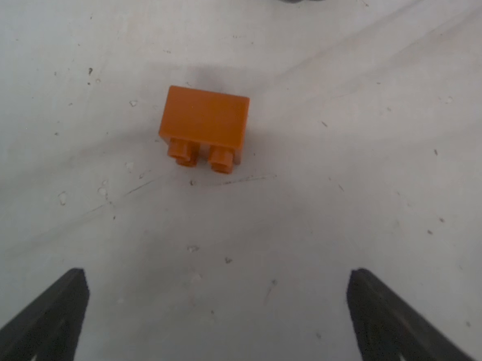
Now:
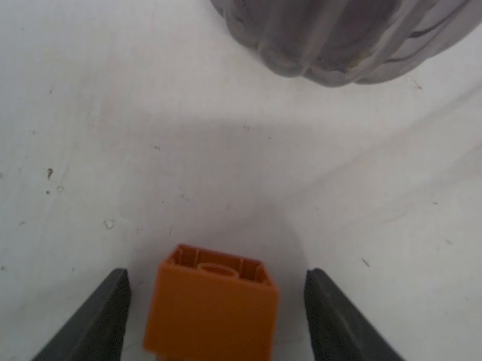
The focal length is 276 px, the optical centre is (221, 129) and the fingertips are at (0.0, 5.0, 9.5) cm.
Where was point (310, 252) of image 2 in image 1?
[282, 118]
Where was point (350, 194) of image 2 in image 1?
[313, 79]
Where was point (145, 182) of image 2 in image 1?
[160, 75]
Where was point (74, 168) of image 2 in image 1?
[107, 66]
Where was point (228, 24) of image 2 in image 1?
out of view
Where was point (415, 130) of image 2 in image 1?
[363, 33]
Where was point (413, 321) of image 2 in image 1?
[360, 162]
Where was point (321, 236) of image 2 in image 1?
[290, 107]
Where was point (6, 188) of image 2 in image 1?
[59, 82]
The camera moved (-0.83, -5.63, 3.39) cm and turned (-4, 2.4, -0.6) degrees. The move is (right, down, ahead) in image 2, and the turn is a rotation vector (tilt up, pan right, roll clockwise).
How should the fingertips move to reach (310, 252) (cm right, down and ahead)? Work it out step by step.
In image 1: (282, 118)
Lens distortion: small
Corrected for the turn = (282, 118) rotated by (4, -2.4, 0.6) degrees = (270, 99)
Parallax in y = 99 - 252 = -153 px
Pixels from centre = 99 - 129 = -30 px
Depth = (focal length * move down - pixels from centre * move ahead) / parallax = (276 * (-5.63) - (-30) * 3.39) / (-153) = (-1553.88 - (-101.7)) / (-153) = -1452.18 / (-153) = 9.5 cm
Right of the camera ~ 3.1 cm
Down from the camera ~ 4.0 cm
Offset = (right, down, depth) - fingertips = (3.1, 4.0, 9.5) - (0.0, 5.0, 9.5) = (3.1, -1.0, 0.0) cm
Is that point where the fingertips would close? maybe
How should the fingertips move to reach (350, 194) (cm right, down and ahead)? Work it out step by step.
In image 1: (313, 79)
Lens distortion: small
Corrected for the turn = (313, 79) rotated by (4, -2.4, 0.6) degrees = (302, 61)
Parallax in y = 61 - 194 = -133 px
Pixels from centre = 61 - 129 = -68 px
Depth = (focal length * move down - pixels from centre * move ahead) / parallax = (276 * (-5.63) - (-68) * 3.39) / (-133) = (-1553.88 - (-230.52)) / (-133) = -1323.36 / (-133) = 10.0 cm
Right of the camera ~ 4.7 cm
Down from the camera ~ 2.2 cm
Offset = (right, down, depth) - fingertips = (4.7, 2.2, 10.0) - (0.0, 5.0, 9.5) = (4.7, -2.8, 0.5) cm
Is that point where the fingertips would close? no
